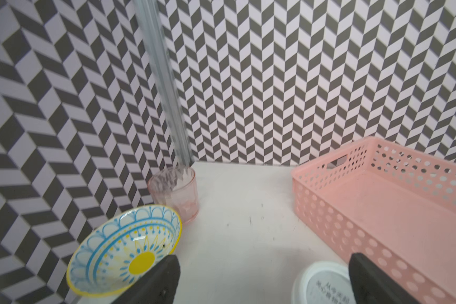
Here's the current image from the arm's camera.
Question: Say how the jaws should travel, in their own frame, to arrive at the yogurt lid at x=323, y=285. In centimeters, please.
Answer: 6.4cm to the right, 8.0cm down and 2.9cm forward

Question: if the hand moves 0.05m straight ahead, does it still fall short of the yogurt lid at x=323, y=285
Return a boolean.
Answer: false

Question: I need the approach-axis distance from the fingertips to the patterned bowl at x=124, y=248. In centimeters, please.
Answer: 10.4cm

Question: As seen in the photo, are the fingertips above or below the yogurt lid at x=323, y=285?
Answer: above

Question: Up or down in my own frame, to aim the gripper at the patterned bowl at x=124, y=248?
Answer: down

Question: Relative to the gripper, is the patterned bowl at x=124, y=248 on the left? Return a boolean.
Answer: true

